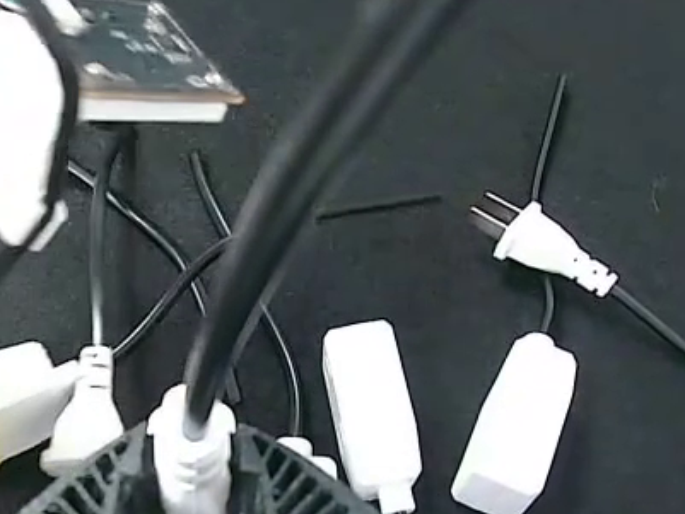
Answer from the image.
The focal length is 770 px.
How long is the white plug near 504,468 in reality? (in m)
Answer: ~0.055 metres
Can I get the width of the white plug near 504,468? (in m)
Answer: ~0.023 metres
